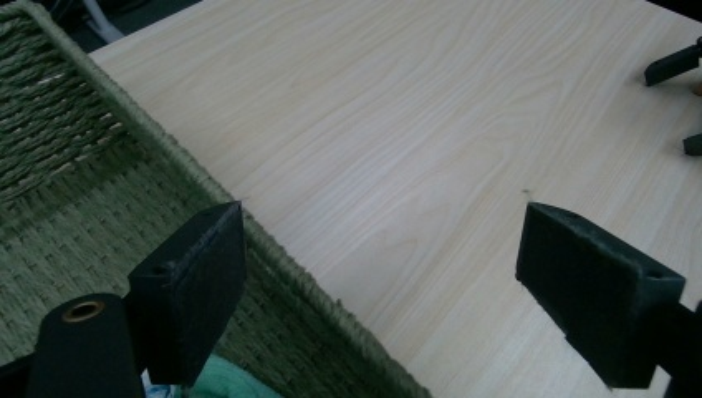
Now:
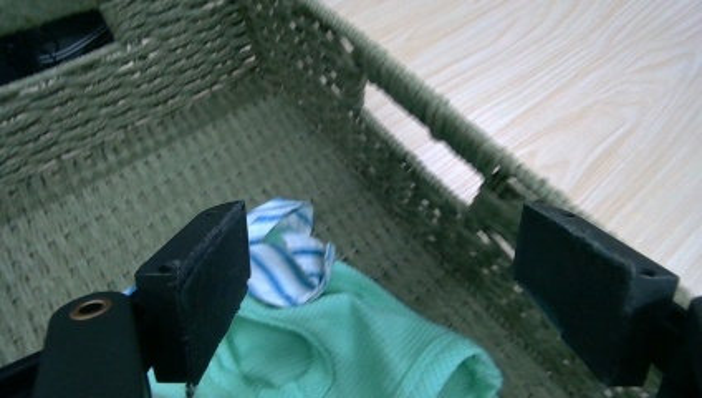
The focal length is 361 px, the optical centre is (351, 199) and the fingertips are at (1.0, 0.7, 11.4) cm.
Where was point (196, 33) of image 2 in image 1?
[35, 110]
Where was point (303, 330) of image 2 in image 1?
out of view
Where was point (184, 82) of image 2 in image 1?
[35, 159]
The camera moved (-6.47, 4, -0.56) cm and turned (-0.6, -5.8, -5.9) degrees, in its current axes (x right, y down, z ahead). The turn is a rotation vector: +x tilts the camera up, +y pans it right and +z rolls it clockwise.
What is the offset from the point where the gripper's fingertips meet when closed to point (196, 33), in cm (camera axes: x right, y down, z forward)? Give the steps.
Match in image 1: (35, 110)
Lens distortion: small
With the camera's turn undone = (35, 110) rotated by (0.6, 5.8, 5.9) degrees = (103, 85)
Shift in x = 103 - 196 = -93 px
Pixels from centre = 103 - 351 = -248 px
Depth = (focal length × move right - pixels from centre × move ahead) / shift = (361 × (-6.47) - (-248) × (-0.56)) / (-93) = (-2335.67 - 138.88) / (-93) = -2474.55 / (-93) = 26.6 cm
Right of the camera = (x - centre x) × depth / focal length = (196 - 351) × 26.6 / 361 = -11.4 cm
Down from the camera = (y - centre y) × depth / focal length = (33 - 199) × 26.6 / 361 = -12.2 cm
Offset = (right, down, depth) - fingertips = (-11.4, -12.2, 26.6) - (1.0, 0.7, 11.4) = (-12.4, -12.9, 15.2) cm
Would the fingertips close on that exact spot? no
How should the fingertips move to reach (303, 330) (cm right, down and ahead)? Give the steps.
Match in image 1: out of view, so can't triangulate
Depth by eye ≈ 18.3 cm
Right of the camera = (x - centre x) × depth / focal length = (303 - 351) × 18.3 / 361 = -2.4 cm
Down from the camera = (y - centre y) × depth / focal length = (330 - 199) × 18.3 / 361 = 6.6 cm
Offset = (right, down, depth) - fingertips = (-2.4, 6.6, 18.3) - (1.0, 0.7, 11.4) = (-3.4, 5.9, 6.9) cm
Would the fingertips close on that exact spot? no
